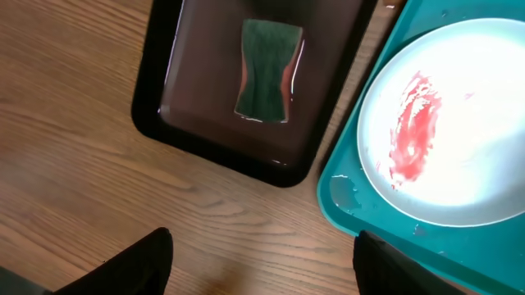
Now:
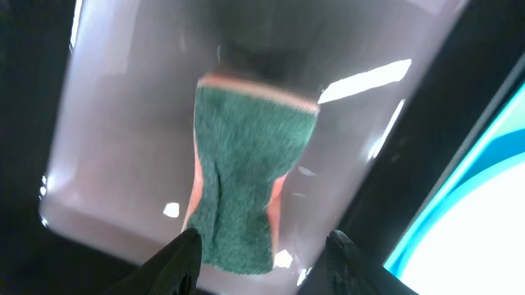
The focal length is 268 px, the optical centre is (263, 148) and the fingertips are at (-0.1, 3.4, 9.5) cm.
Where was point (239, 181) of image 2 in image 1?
[264, 68]
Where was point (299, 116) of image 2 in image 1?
[290, 32]
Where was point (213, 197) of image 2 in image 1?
[252, 79]
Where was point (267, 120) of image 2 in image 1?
[277, 33]
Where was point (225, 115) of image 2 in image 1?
[257, 32]
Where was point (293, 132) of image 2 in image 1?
[289, 38]
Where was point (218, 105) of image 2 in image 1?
[254, 27]
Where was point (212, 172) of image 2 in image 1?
[251, 66]
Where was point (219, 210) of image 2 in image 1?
[255, 86]
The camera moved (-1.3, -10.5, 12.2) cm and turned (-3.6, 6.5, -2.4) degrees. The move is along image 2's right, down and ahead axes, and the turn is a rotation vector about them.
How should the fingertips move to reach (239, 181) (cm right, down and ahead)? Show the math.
Same point in image 1: (264, 68)
Lens distortion: small
With the camera's turn undone = (264, 68) rotated by (3.6, -6.5, 2.4) degrees = (237, 48)
Shift in y = 48 - 181 = -133 px
Pixels from centre = 48 - 148 = -100 px
Depth = (focal length * move down - pixels from centre * move ahead) / shift = (268 * (-10.5) - (-100) * 12.2) / (-133) = (-2814 - (-1220)) / (-133) = -1594 / (-133) = 12.0 cm
Right of the camera = (x - centre x) * depth / focal length = (239 - 263) * 12.0 / 268 = -1.1 cm
Down from the camera = (y - centre y) * depth / focal length = (181 - 148) * 12.0 / 268 = 1.5 cm
From the fingertips = (right, down, depth) - fingertips = (-1.1, 1.5, 12.0) - (-0.1, 3.4, 9.5) = (-1.0, -1.9, 2.5) cm
Between the fingers? no
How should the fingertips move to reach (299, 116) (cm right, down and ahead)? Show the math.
Same point in image 1: (290, 32)
Lens distortion: small
With the camera's turn undone = (290, 32) rotated by (3.6, -6.5, 2.4) degrees = (265, 13)
Shift in y = 13 - 116 = -103 px
Pixels from centre = 13 - 148 = -135 px
Depth = (focal length * move down - pixels from centre * move ahead) / shift = (268 * (-10.5) - (-135) * 12.2) / (-103) = (-2814 - (-1647)) / (-103) = -1167 / (-103) = 11.3 cm
Right of the camera = (x - centre x) * depth / focal length = (299 - 263) * 11.3 / 268 = 1.5 cm
Down from the camera = (y - centre y) * depth / focal length = (116 - 148) * 11.3 / 268 = -1.3 cm
From the fingertips = (right, down, depth) - fingertips = (1.5, -1.3, 11.3) - (-0.1, 3.4, 9.5) = (1.6, -4.7, 1.8) cm
Between the fingers? no
